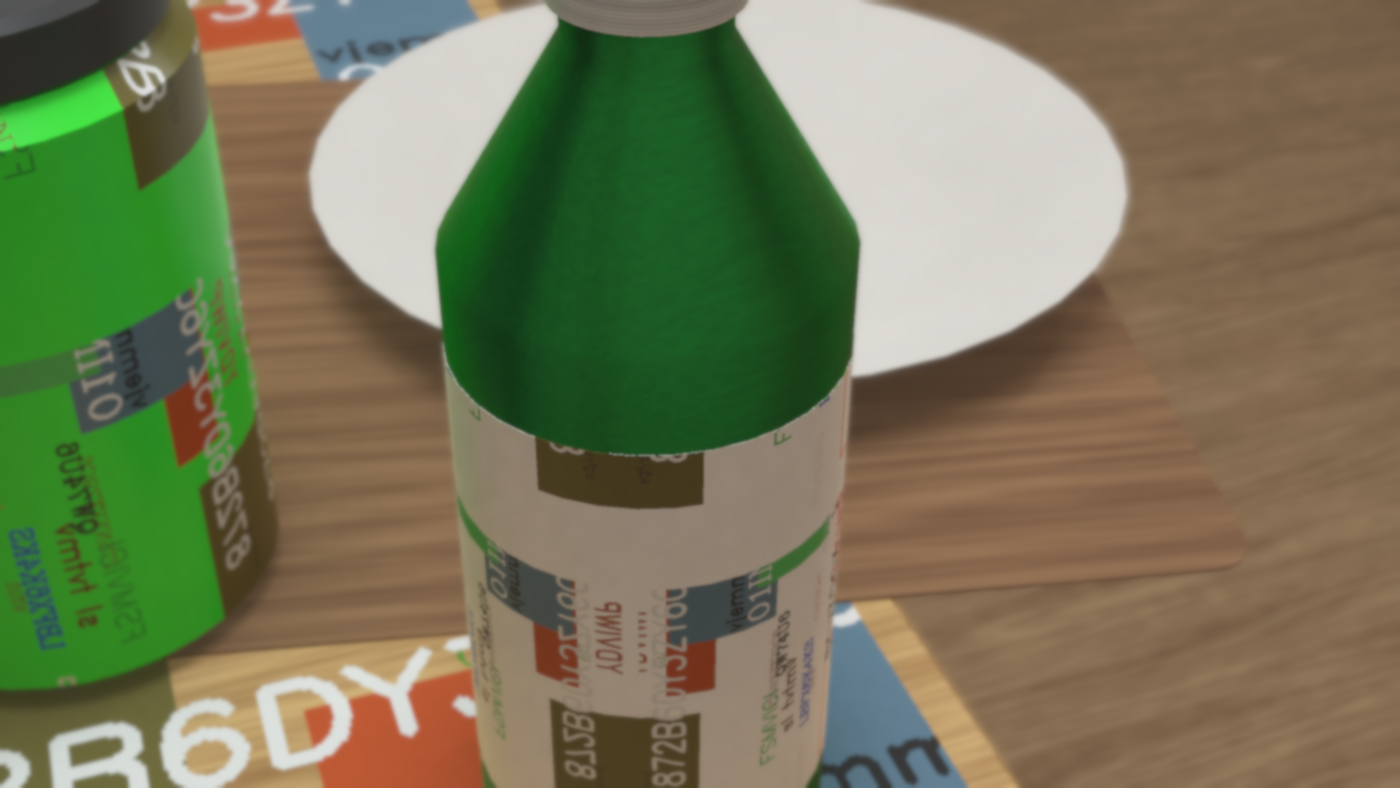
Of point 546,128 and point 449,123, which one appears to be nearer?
point 546,128

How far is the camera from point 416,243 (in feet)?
1.598

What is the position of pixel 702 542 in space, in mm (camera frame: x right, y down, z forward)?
(0, 23, 276)

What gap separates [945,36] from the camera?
0.576 m

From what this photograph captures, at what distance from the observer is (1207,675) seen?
1313 millimetres

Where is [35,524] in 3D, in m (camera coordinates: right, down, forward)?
(-0.126, 0.025, 0.338)

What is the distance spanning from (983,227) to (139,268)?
0.854ft

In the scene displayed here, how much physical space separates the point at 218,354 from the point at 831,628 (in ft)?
0.436

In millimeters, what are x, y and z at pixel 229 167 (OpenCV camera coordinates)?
(-144, -69, 547)

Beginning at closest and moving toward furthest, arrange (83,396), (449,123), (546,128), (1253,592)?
(546,128), (83,396), (449,123), (1253,592)

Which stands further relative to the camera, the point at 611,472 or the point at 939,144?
the point at 939,144

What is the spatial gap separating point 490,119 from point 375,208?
0.072 m

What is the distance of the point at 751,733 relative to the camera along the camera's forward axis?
0.307 metres

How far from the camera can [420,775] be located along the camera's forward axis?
35.3 cm

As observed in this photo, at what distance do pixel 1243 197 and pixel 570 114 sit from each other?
174.0 cm

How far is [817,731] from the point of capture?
328mm

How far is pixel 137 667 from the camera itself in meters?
0.370

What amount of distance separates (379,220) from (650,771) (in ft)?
0.756

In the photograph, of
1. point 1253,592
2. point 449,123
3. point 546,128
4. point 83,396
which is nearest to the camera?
point 546,128

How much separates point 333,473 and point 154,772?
0.314ft

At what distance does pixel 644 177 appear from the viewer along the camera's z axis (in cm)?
25.1

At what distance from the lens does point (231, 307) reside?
357 mm
